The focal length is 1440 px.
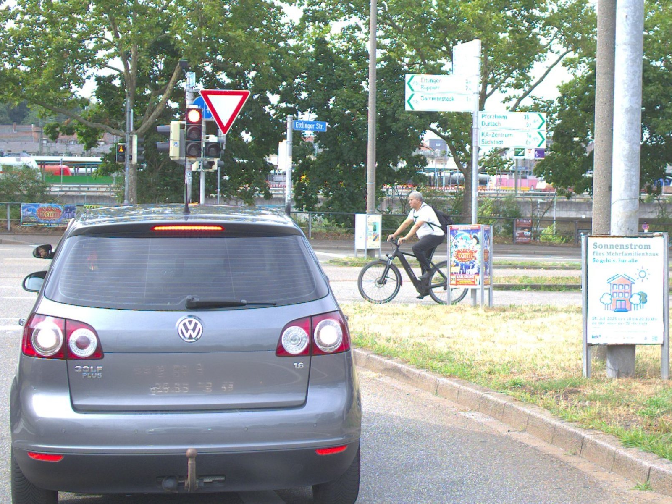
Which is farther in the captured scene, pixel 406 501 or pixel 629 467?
pixel 629 467

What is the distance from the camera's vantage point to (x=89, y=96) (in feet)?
158

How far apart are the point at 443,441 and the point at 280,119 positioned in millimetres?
38963

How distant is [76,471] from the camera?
21.6ft

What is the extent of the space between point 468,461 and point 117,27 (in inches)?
1541

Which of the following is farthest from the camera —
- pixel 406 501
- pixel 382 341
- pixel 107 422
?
pixel 382 341

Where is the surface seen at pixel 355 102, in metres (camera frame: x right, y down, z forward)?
(0.63, -4.77, 46.31)

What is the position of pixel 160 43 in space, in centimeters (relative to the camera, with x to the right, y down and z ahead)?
(-528, -621, 4323)

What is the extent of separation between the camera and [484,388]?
11278 mm

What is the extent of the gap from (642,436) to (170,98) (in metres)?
38.0

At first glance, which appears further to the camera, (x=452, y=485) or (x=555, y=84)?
(x=555, y=84)

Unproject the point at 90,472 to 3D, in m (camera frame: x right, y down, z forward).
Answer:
(-1.12, 1.00, 6.61)

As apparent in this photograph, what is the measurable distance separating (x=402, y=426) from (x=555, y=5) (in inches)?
1466

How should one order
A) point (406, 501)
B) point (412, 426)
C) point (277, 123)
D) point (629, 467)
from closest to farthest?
point (406, 501)
point (629, 467)
point (412, 426)
point (277, 123)

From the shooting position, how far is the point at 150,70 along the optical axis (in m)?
46.5

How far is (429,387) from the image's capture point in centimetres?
1226

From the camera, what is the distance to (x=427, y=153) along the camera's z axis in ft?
157

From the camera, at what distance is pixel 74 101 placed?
43.7 metres

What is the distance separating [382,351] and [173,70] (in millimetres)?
34845

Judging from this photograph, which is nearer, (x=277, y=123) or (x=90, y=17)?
(x=90, y=17)

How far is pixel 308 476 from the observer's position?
6.70 meters

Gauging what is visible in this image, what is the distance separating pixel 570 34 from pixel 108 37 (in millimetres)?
16443

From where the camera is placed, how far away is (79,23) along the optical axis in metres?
47.4
